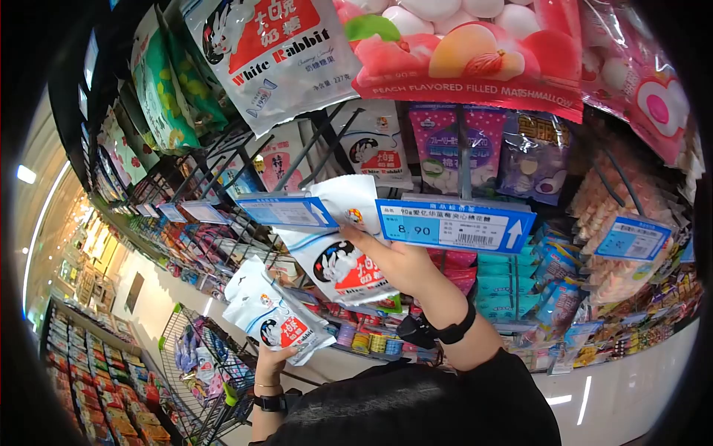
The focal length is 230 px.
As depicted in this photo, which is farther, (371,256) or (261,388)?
(261,388)

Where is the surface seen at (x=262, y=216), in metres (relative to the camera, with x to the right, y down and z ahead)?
(-0.094, -0.013, 0.197)

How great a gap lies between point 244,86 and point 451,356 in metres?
0.43

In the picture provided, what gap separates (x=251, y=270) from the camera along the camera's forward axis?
1.190 feet

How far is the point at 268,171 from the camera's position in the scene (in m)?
0.40

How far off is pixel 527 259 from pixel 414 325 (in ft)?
1.03

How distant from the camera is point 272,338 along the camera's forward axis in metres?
0.36

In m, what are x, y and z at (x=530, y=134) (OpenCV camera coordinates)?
(0.277, -0.158, 0.279)

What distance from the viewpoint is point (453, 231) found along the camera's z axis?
140mm

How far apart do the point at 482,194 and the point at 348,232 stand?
0.27m

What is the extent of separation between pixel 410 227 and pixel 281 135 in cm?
30.8

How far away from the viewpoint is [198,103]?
6.80 inches

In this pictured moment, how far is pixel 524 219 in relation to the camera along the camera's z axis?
0.364ft

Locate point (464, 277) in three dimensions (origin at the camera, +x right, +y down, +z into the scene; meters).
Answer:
(0.200, 0.094, 0.419)

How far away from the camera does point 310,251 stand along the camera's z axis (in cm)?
23.9

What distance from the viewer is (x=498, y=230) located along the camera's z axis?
0.12 m

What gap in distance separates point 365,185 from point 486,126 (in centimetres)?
20.9

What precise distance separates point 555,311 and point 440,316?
32.9cm

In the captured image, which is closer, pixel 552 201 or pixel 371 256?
pixel 371 256

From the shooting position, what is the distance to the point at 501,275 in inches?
15.70
